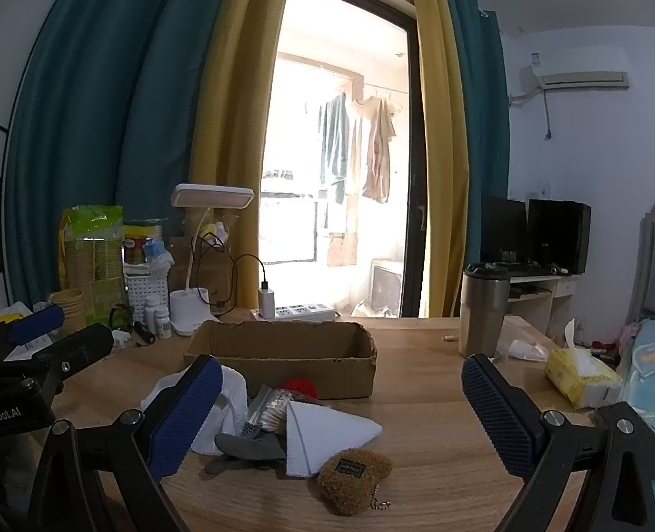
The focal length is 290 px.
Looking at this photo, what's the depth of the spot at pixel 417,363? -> 18.2 in
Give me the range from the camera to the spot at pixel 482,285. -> 16.8 in
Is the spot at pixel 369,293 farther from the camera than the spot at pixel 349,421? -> yes
